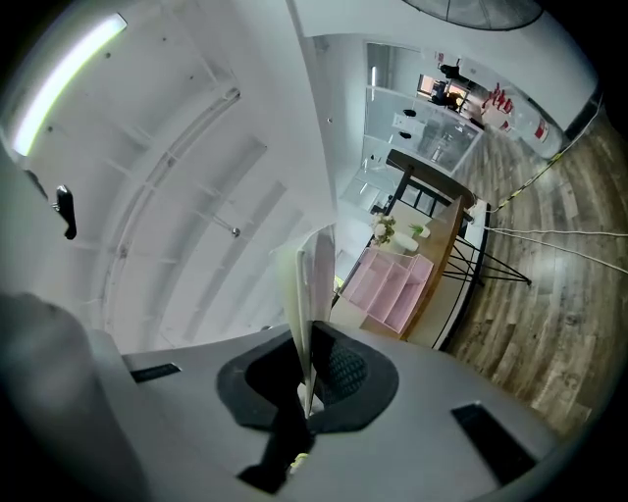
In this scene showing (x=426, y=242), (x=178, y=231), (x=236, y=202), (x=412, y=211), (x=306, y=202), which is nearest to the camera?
(x=426, y=242)

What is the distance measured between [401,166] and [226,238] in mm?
3469

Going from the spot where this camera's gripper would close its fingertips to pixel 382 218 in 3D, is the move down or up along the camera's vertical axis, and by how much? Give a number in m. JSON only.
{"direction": "up", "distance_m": 0.241}

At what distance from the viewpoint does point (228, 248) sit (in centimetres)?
324.9

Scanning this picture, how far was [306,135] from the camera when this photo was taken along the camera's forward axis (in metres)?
1.778

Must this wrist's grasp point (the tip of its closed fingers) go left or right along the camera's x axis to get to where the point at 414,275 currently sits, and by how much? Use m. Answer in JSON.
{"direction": "right", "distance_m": 0.416}

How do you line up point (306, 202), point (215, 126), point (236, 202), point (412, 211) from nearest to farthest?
point (412, 211) → point (215, 126) → point (236, 202) → point (306, 202)

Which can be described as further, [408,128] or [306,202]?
[306,202]

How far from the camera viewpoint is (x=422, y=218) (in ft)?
3.667

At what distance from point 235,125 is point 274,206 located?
7.163 feet

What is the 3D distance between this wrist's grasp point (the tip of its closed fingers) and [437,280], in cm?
61.1

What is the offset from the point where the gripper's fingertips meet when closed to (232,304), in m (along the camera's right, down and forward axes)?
(-2.544, 1.735, 4.112)

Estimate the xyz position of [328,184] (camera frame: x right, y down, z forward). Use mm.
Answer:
(302, -1203, 2658)

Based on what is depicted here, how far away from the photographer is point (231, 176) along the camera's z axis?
7.807ft

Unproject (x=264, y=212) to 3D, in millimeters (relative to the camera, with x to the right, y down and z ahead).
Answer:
(-1224, -929, 3639)

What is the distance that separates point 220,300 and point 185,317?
1.054 metres

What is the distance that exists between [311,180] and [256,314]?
5.041 meters

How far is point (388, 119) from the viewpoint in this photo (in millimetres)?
2309

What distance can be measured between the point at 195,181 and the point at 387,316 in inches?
112.56

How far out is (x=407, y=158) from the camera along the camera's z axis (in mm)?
1363

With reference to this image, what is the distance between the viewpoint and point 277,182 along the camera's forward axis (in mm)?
3461

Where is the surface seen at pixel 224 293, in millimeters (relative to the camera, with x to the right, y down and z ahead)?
(-2505, 1291, 3764)

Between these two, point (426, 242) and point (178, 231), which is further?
point (178, 231)

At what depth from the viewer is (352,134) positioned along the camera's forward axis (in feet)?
9.980

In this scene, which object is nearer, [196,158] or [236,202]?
[196,158]

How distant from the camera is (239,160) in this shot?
7.679ft

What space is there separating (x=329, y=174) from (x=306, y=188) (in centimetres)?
94.5
